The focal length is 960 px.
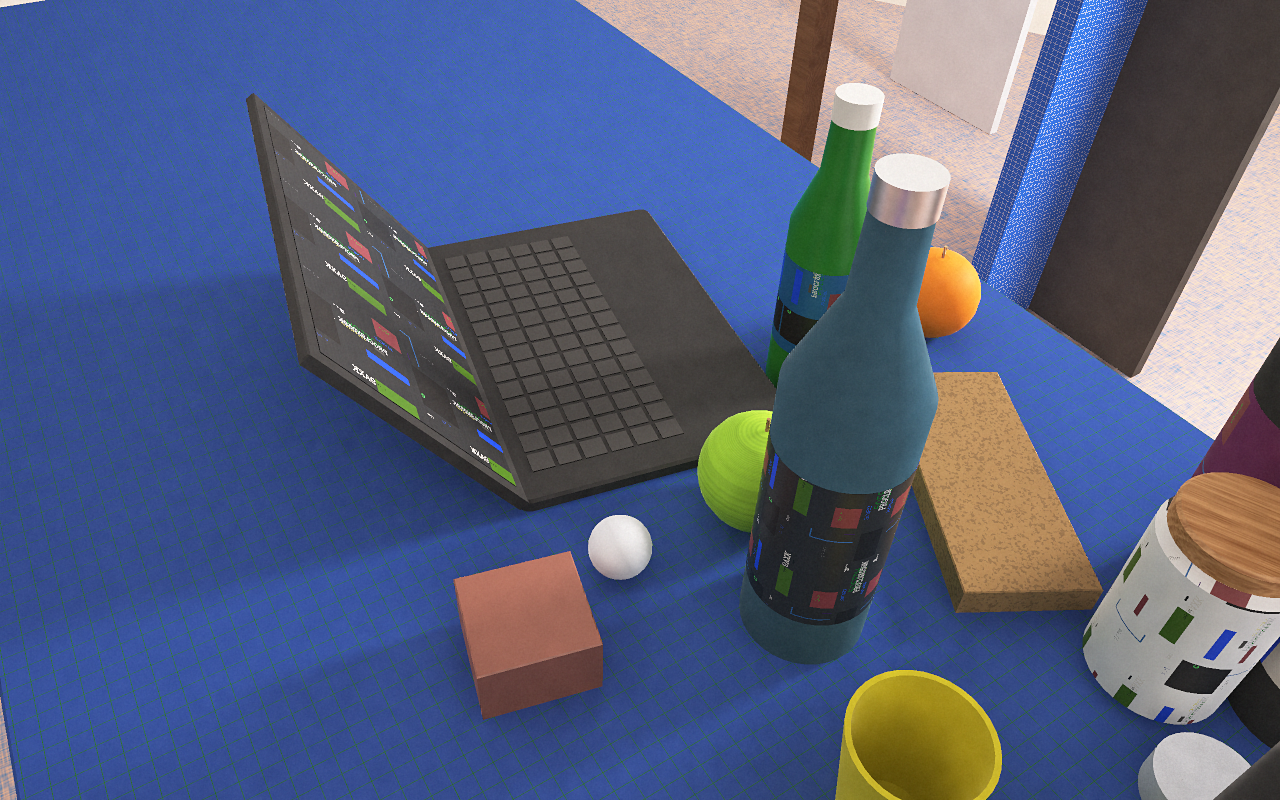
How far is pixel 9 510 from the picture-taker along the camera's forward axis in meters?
0.62

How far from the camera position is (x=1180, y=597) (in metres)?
0.48

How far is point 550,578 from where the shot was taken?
54.6 cm

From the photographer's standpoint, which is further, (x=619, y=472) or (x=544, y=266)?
(x=544, y=266)

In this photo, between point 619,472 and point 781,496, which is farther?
point 619,472

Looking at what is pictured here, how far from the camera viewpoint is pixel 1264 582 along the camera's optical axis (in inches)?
17.81

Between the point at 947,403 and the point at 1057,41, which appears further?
the point at 1057,41

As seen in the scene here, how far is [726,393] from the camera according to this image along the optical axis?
2.339 ft

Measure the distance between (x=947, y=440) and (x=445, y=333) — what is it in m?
0.37

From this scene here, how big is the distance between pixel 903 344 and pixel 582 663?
24.5 cm

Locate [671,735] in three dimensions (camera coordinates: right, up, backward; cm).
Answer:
(1.7, -18.4, -52.6)

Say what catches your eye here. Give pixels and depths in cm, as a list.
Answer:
- ball (620, 547): 57.5 cm

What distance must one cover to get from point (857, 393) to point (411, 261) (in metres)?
0.45

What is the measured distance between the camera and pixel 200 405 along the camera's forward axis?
0.70 m

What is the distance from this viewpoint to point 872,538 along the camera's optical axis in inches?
19.17

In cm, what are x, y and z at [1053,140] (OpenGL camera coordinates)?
(84.6, 53.1, -196.6)

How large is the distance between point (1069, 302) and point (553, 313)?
1831mm

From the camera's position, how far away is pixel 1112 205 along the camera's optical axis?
81.33 inches
